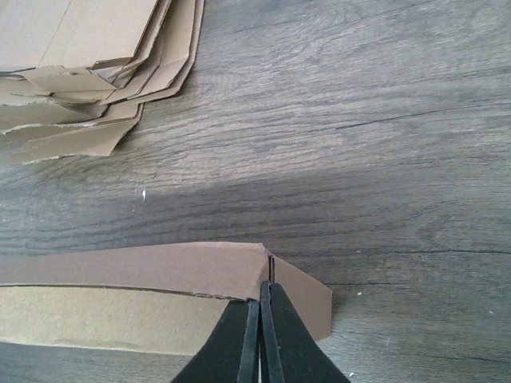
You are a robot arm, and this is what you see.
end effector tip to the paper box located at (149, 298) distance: 0.04 meters
